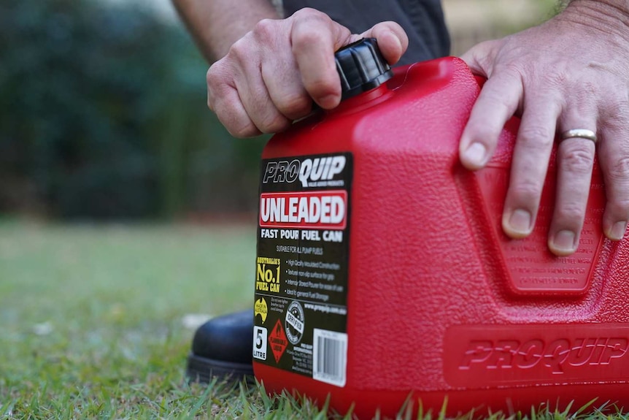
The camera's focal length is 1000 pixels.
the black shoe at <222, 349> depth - 77.9 cm.
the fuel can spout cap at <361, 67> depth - 63.7 cm.
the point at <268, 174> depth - 67.6 cm.
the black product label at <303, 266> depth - 63.4 cm.
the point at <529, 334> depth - 62.0 cm.
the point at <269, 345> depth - 67.0 cm.
